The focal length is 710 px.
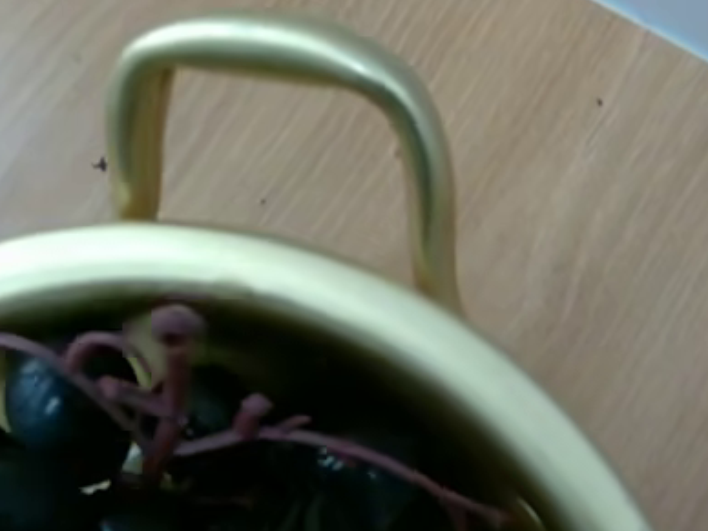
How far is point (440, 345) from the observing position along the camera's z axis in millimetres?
99

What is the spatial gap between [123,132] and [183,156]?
88 mm

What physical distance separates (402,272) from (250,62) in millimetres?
91

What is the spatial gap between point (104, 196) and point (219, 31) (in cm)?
10.9

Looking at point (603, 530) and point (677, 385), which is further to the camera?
point (677, 385)

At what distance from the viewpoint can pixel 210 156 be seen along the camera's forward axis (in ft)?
0.643

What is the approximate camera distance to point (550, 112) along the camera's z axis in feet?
0.628

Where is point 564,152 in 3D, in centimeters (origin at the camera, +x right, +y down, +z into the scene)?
(5.6, -3.0, 18.7)

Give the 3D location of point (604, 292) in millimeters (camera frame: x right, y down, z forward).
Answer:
(63, 7, 173)

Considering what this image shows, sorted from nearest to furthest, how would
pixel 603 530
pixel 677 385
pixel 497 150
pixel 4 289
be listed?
pixel 603 530, pixel 4 289, pixel 677 385, pixel 497 150

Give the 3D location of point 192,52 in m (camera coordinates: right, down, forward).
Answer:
(-0.021, -0.028, 0.099)

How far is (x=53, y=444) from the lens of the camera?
0.107 meters

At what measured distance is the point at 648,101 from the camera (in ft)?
0.623

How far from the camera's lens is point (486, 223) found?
18.2 centimetres

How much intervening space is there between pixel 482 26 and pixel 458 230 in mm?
61

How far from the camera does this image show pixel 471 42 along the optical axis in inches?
7.90

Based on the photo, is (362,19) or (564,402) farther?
(362,19)

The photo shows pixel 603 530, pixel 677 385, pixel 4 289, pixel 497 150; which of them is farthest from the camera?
pixel 497 150

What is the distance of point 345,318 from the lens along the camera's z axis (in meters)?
0.102

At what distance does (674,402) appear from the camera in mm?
163

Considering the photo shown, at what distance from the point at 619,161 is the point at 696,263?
0.033 metres

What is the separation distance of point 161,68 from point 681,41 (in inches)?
5.97

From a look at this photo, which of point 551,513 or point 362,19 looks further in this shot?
point 362,19
